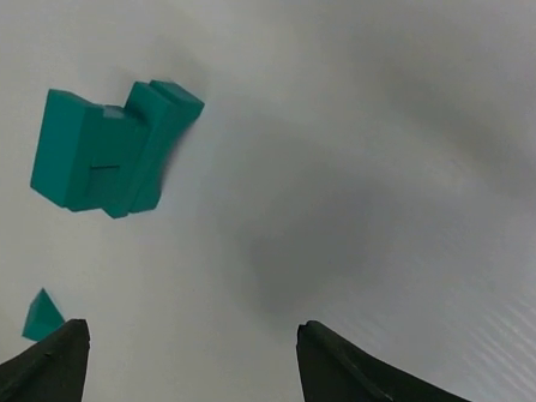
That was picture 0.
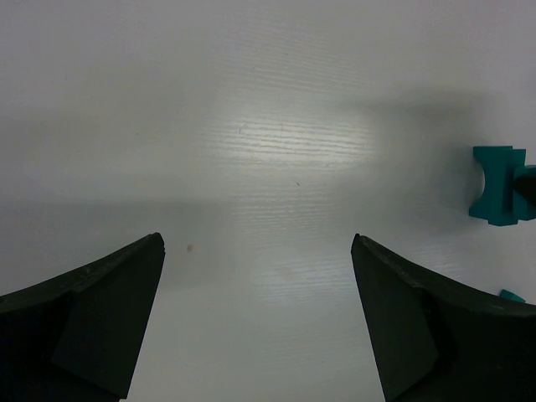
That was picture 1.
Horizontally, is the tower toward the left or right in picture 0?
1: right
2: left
2: left
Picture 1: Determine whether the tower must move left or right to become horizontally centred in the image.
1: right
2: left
2: left
